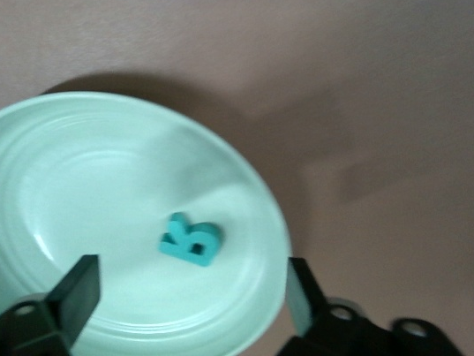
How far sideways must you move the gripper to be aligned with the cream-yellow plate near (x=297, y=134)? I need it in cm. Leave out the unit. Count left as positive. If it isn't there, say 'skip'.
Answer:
skip
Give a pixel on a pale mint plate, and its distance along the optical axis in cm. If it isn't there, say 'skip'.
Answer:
(x=37, y=188), 20.4 cm
